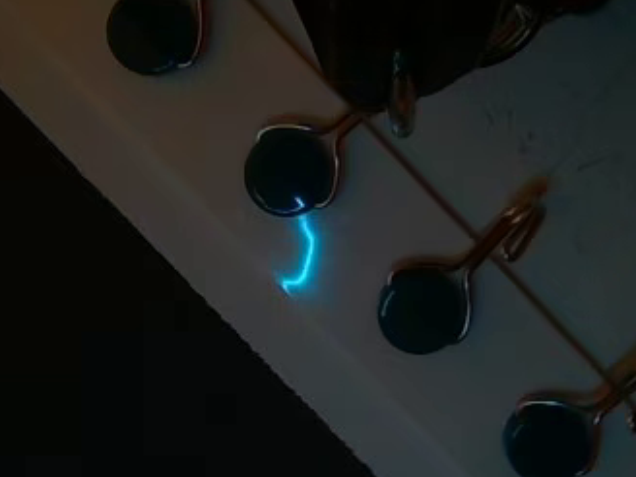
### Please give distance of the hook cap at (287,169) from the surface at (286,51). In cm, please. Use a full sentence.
As the crow flies, the hook cap at (287,169) to the surface at (286,51) is 2.6 cm.

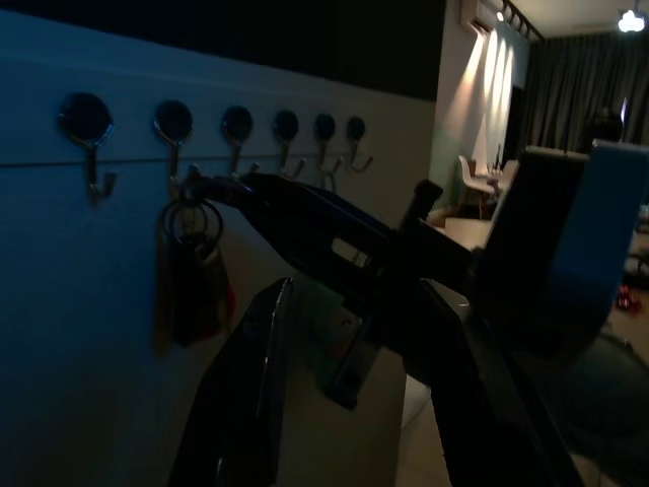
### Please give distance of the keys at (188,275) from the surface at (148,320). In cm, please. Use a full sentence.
As the crow flies, the keys at (188,275) to the surface at (148,320) is 4.0 cm.

